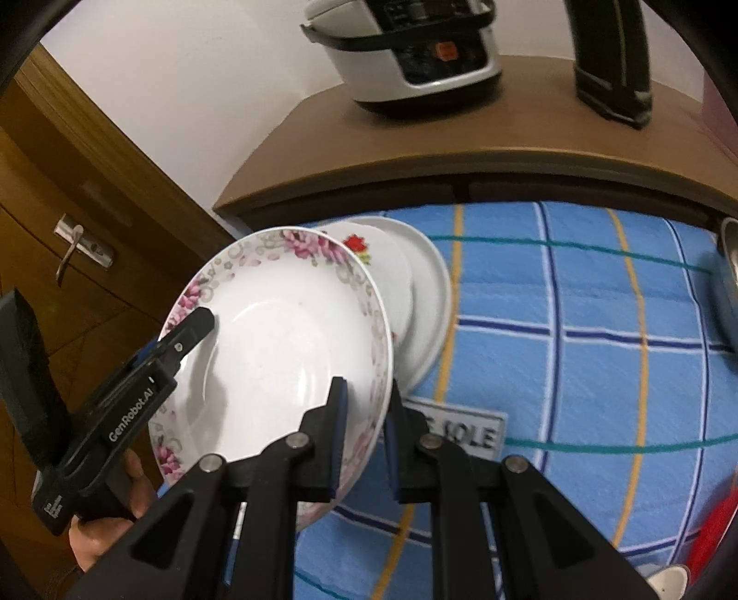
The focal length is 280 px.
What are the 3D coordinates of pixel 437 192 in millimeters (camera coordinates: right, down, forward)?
(82, -132, 275)

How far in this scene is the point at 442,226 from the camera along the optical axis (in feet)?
0.79

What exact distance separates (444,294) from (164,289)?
577 mm

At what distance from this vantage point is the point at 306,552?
155mm

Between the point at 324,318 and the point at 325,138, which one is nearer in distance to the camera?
the point at 324,318

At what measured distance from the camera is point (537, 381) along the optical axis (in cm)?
15.5

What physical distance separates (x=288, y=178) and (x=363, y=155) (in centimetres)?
10.3

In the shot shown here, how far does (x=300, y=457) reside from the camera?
71 millimetres

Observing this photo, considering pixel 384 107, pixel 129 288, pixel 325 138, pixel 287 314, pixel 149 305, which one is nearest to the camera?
pixel 287 314

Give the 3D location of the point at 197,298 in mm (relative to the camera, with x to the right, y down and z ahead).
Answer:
(-114, -12, 174)

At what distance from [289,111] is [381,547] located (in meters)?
0.74

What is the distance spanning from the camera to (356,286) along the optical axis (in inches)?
5.26

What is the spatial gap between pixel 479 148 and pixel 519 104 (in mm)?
123

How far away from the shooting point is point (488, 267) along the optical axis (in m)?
0.20

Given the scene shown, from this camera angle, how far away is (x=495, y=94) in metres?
0.24

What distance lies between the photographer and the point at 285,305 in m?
0.16

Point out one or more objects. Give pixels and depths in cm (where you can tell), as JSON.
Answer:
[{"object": "blue checked cloth", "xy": [577, 369], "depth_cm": 14.4}, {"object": "plain white plate", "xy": [431, 305], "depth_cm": 20.9}, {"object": "red-flowered plate", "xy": [369, 259]}]

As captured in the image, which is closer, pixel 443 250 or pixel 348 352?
pixel 348 352
